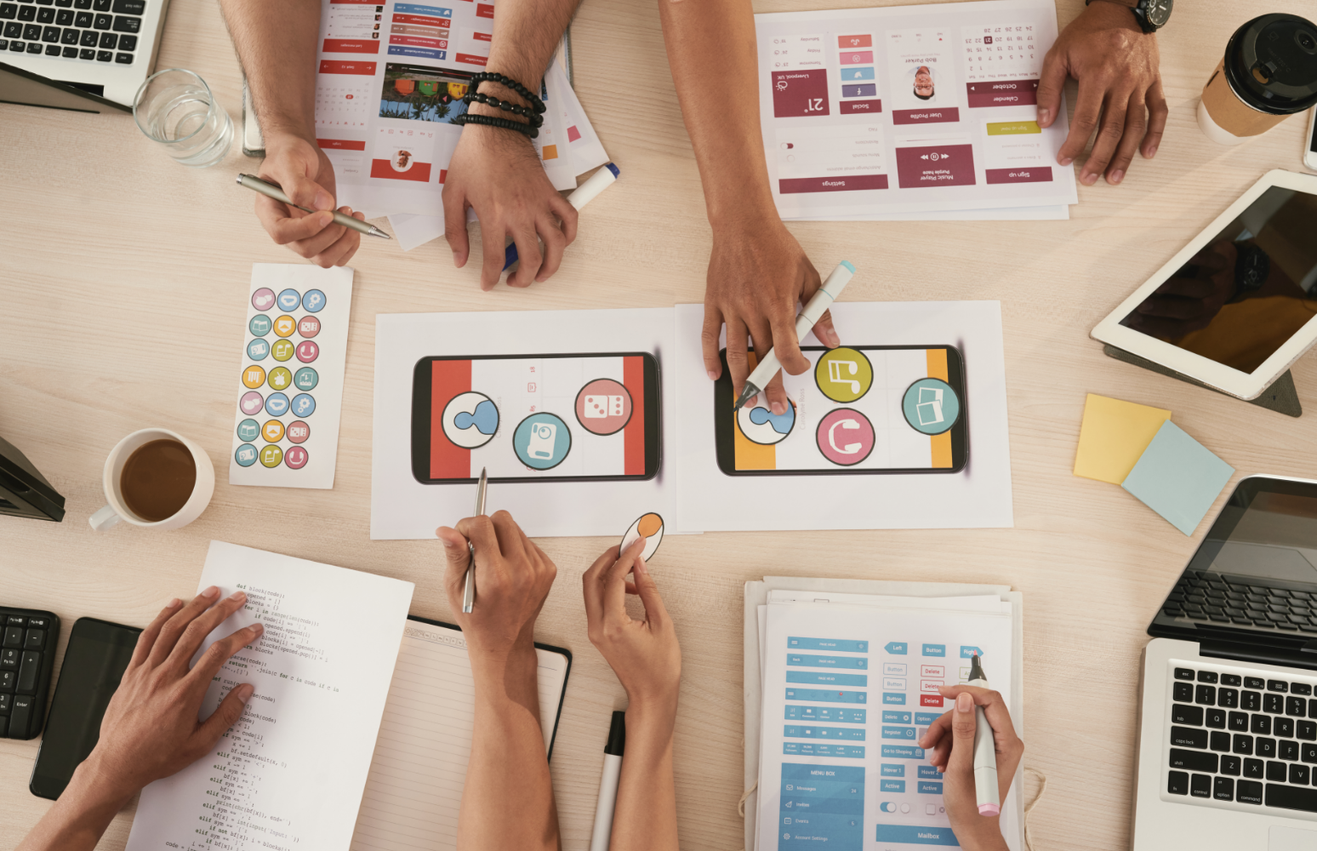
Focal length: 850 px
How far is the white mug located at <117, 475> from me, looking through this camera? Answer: 28.9 inches
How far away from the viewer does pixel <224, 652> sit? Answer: 28.5 inches
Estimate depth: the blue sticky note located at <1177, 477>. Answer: 28.9 inches
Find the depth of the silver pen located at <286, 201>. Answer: 28.4 inches
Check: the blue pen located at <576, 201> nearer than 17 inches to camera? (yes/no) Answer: No
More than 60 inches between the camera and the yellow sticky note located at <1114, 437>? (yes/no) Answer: No
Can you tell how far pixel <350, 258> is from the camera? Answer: 31.5 inches
